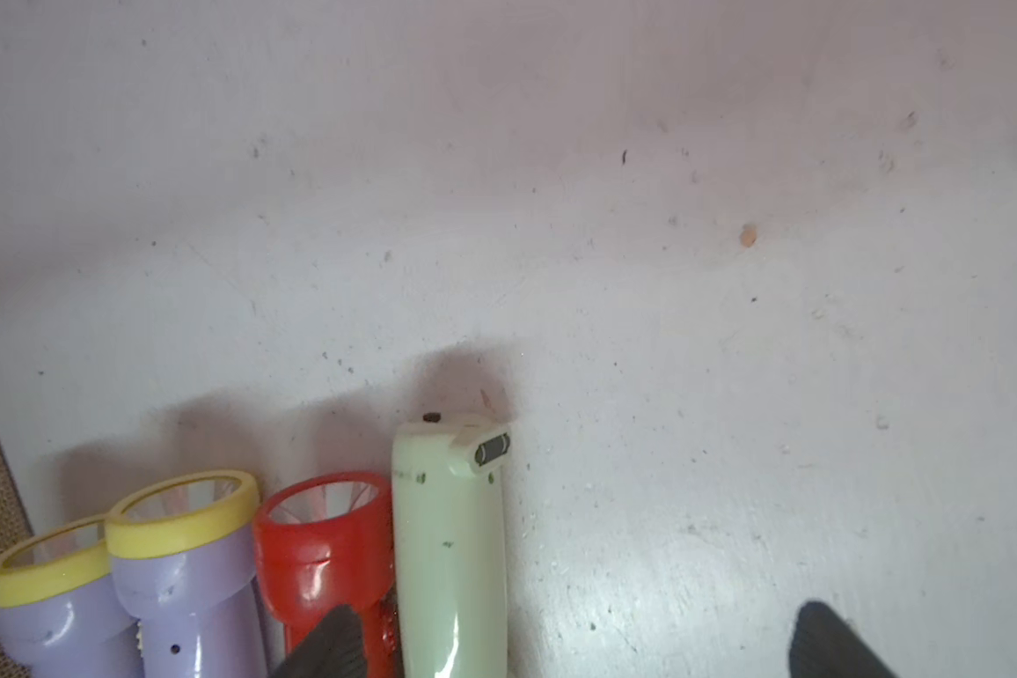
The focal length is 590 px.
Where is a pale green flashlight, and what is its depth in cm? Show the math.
Position in the image: (449, 578)
Endpoints: (399, 620), (509, 620)
Size in pixels = 509 − 399 = 110 px
True size ≈ 3.5 cm
Depth = focal length × true size / size in pixels = 590 × 3.5 / 110 = 18.8 cm
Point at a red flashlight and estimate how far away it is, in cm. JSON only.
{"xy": [323, 549], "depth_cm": 18.6}
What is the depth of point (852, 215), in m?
0.207
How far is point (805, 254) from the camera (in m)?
0.208
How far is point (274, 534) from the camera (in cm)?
18.5
